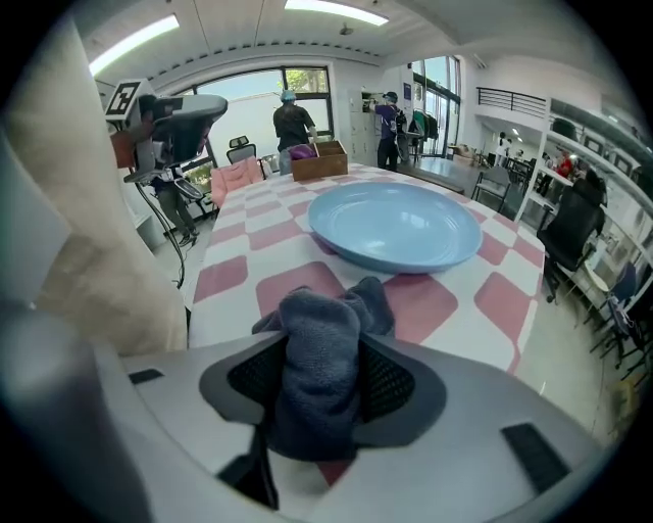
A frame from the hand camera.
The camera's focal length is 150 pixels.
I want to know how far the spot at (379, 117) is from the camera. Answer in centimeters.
~242.8 cm
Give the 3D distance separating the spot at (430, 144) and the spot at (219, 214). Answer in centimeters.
~646.5 cm
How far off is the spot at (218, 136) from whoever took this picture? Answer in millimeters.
~2118 mm
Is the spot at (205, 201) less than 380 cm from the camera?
yes
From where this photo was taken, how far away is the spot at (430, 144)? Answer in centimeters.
~392.8 cm
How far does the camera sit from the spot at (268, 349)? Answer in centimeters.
~7.1 cm
